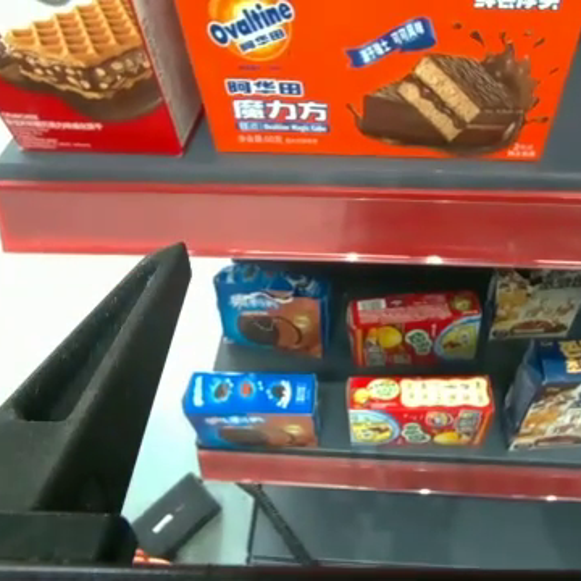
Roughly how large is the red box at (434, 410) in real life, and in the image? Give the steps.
Actual size ~ 15.7 cm
Edges: (349, 410), (493, 410)
Apparent size = 493 - 349 = 144 px
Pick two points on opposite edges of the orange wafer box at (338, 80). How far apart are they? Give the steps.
Actual size ~ 18.8 cm
Edges: (197, 80), (564, 80)
Apparent size = 564 - 197 = 367 px
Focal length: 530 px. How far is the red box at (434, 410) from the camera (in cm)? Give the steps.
Distance from the camera = focal length * actual size / apparent size = 530 * 15.7 / 144 = 57.8 cm
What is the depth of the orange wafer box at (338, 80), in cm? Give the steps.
Distance from the camera = focal length * actual size / apparent size = 530 * 18.8 / 367 = 27.1 cm
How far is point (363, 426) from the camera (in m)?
0.601
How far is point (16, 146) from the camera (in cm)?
32.3
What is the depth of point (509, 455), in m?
0.608
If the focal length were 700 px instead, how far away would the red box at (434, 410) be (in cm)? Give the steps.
Distance from the camera = focal length * actual size / apparent size = 700 * 15.7 / 144 = 76.3 cm
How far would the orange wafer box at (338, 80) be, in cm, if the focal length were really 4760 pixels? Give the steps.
Distance from the camera = focal length * actual size / apparent size = 4760 * 18.8 / 367 = 243.8 cm
